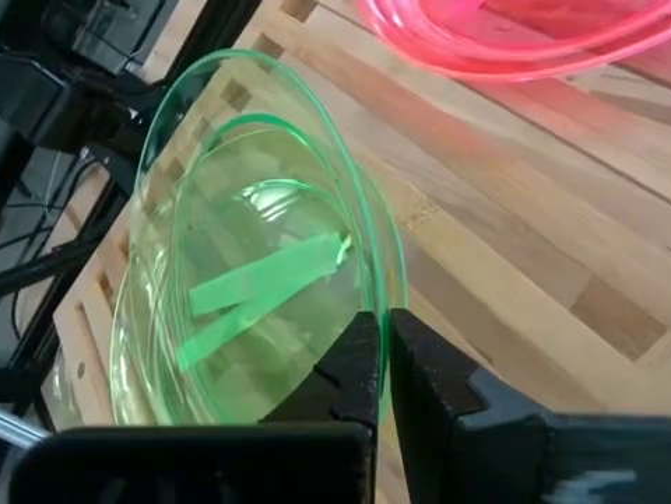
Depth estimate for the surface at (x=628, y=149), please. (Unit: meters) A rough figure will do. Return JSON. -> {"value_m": 0.13}
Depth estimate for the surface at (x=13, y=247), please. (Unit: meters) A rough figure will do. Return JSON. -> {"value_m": 0.77}
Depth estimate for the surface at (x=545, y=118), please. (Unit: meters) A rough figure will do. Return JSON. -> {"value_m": 0.14}
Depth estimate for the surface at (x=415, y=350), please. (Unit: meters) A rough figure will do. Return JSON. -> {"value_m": 0.08}
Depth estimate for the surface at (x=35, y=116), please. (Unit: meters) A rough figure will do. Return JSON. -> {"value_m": 0.45}
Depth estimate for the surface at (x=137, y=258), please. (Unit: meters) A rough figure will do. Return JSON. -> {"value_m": 0.25}
